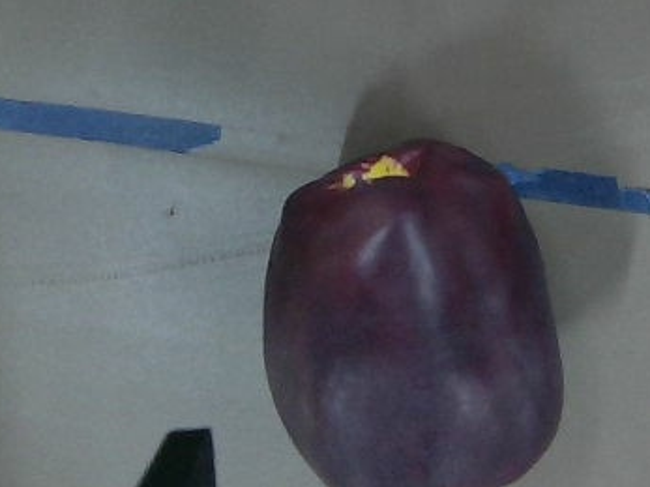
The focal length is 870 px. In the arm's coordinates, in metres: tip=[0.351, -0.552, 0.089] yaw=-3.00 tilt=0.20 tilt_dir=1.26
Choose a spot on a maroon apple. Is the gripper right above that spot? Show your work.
Maroon apple: pixel (413, 354)
Spot straight below the gripper: (477, 344)
Error right in the image ≈ -0.014 m
Error up in the image ≈ -0.002 m
Image right, in the arm's axes = (cos(yaw), sin(yaw)) = (cos(-3.00), sin(-3.00)) = (-0.990, -0.141)
Image up, in the arm's axes = (-sin(yaw), cos(yaw)) = (0.141, -0.990)
Move = error right * image right + error up * image up = -0.014 * (-0.990, -0.141) + (-0.002) * (0.141, -0.990) = (0.014, 0.004) m
Target = tip + move = (0.351, -0.552) + (0.014, 0.004) = (0.365, -0.548) m
Length of the move = sqrt(0.014^2 + 0.004^2) = 0.015 m
Lined up (within 0.02 m)? 0.015 < 0.02, so yes
